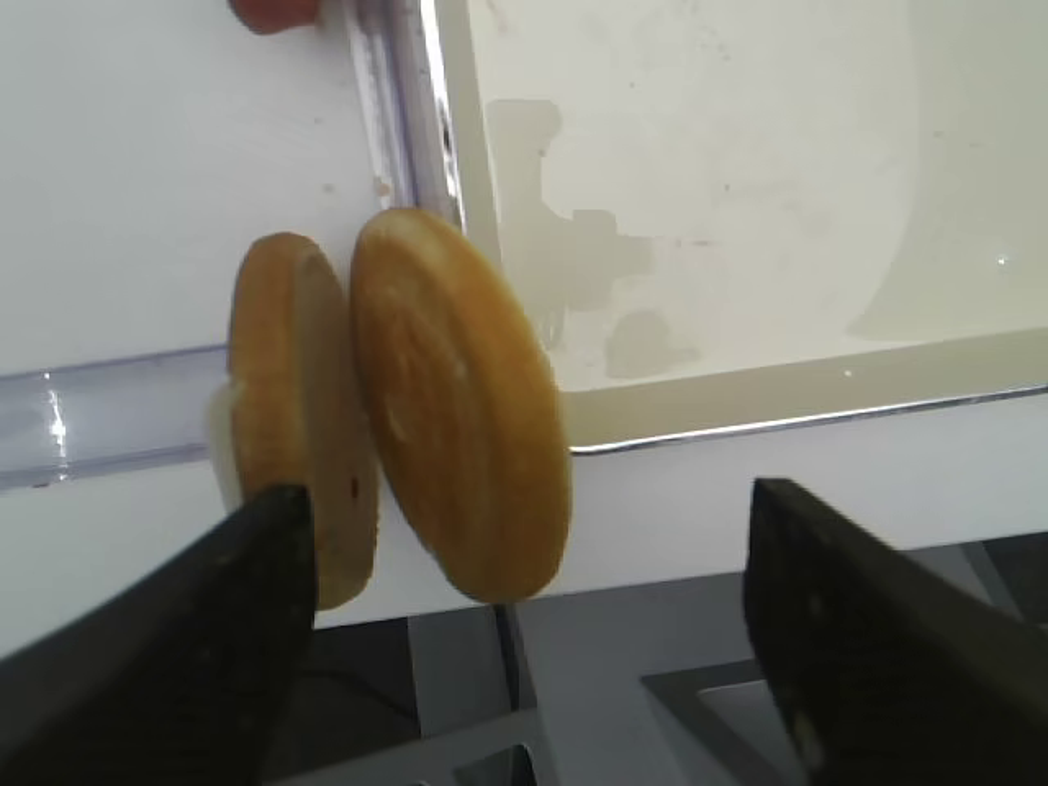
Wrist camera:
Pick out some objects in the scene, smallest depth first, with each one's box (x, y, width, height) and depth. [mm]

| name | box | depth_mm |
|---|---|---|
| bread slice | [229, 234, 148, 375] | 154 |
| bread slice | [350, 210, 221, 393] | 167 |
| clear plastic tray | [0, 0, 440, 491] | 225 |
| beige tray | [422, 0, 626, 449] | 236 |

